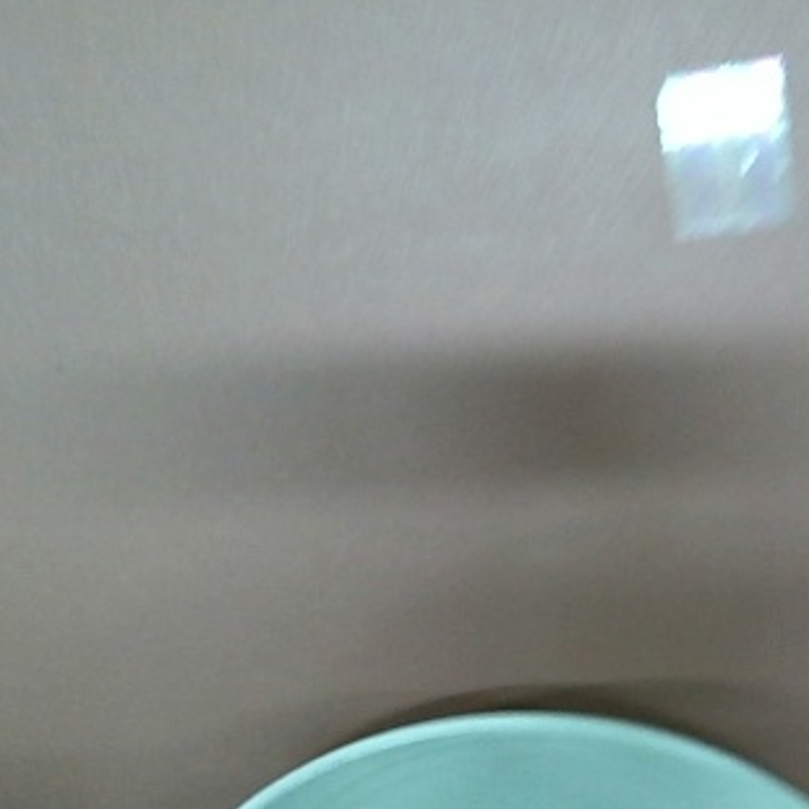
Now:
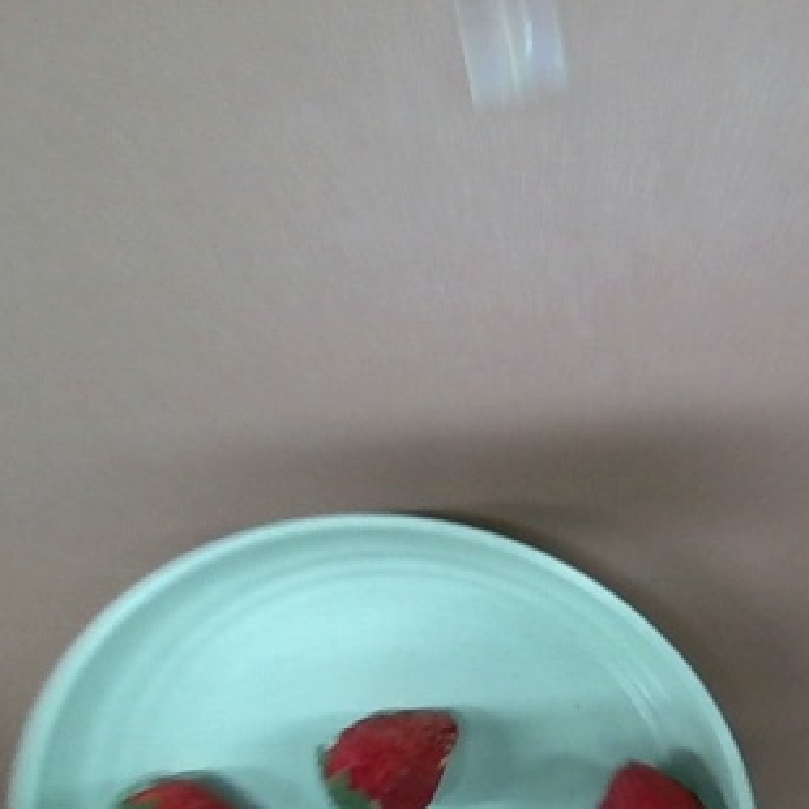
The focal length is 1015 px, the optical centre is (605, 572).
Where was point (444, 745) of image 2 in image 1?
out of view
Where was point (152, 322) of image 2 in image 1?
[288, 465]
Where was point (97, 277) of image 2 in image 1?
[226, 414]
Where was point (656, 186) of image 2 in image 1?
out of view
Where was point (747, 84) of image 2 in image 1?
out of view
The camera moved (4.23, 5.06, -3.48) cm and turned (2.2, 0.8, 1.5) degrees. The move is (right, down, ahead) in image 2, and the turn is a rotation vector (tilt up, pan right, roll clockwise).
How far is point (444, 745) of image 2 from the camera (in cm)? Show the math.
Match in image 1: out of view, so can't triangulate
Estimated depth ≈ 27.2 cm
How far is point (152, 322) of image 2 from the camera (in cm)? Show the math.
Match in image 1: (288, 465)
Lens distortion: small
With the camera's turn undone = (288, 465) rotated by (-2.2, -0.8, -1.5) degrees = (271, 512)
Shift in y = 512 - 322 = 190 px
Pixels from centre = 512 - 572 = -60 px
Depth = (focal length * move down - pixels from centre * move ahead) / shift = (1015 * 5.06 - (-60) * (-3.48)) / 190 = (5135.9 - 208.8) / 190 = 4927.1 / 190 = 25.9 cm
